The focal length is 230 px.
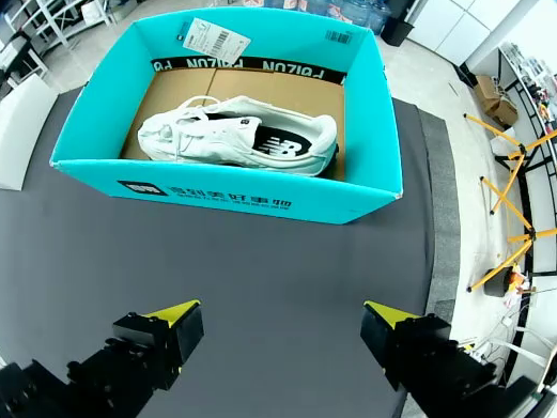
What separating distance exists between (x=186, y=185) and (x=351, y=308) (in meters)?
0.284

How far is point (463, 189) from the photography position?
1237mm

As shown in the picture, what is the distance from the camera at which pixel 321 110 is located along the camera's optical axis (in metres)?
0.368

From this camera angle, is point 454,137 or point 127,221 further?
point 454,137

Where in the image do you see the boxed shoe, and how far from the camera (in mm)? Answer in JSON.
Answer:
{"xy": [242, 137], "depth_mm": 240}

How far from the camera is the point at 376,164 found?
234 mm

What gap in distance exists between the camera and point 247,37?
29.6cm

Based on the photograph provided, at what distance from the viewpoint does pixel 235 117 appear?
27.1 cm

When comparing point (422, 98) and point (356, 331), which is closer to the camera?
point (356, 331)

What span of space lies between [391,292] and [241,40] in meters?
0.493

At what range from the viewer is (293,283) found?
1.010ft

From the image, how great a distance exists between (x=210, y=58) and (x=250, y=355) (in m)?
0.517

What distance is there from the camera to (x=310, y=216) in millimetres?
297

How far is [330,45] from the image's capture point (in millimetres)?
292

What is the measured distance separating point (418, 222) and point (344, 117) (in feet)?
0.758

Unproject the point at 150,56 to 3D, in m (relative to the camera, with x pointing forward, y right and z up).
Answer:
(0.318, -0.257, 0.312)

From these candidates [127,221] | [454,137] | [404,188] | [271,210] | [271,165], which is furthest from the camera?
[454,137]

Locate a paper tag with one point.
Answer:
(204,35)

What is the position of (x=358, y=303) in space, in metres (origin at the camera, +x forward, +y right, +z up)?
(0.308, 0.123, -0.143)
